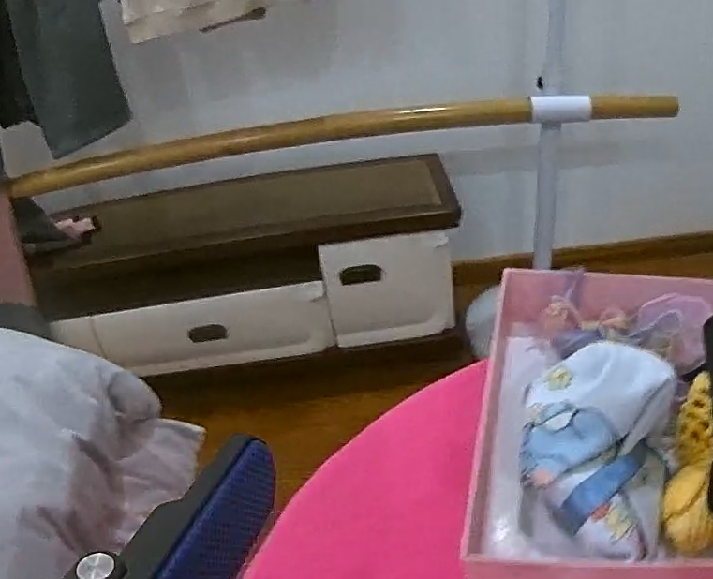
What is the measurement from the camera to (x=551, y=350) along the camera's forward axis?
341mm

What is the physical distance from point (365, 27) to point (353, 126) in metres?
0.313

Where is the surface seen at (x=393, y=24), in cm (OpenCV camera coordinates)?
(6.2, -59.9, 126.4)

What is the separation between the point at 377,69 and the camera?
132.5 cm

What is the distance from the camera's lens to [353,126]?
3.698 ft

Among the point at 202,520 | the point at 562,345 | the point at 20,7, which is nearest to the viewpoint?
the point at 202,520

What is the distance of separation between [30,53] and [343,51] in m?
0.715

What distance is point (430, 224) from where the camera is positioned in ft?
4.193

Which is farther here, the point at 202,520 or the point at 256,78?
the point at 256,78

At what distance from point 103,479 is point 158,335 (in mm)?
846

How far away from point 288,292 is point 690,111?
1.136 metres

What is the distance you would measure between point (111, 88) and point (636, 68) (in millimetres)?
1231

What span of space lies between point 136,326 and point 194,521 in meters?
1.332

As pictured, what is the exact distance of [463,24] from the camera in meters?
1.260

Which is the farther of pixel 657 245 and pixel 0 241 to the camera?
pixel 657 245

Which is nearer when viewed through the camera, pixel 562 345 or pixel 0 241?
pixel 562 345

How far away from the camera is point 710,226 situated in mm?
1560

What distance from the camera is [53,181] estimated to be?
1174 mm

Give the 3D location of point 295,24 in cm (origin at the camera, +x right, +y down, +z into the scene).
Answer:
(-16.3, -59.4, 126.7)

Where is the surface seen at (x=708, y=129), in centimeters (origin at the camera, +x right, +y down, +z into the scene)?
(95.0, -44.1, 138.2)

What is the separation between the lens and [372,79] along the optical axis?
4.393 ft

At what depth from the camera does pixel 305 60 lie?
4.313 feet

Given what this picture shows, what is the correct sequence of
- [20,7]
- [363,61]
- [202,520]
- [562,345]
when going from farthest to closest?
[363,61]
[20,7]
[562,345]
[202,520]
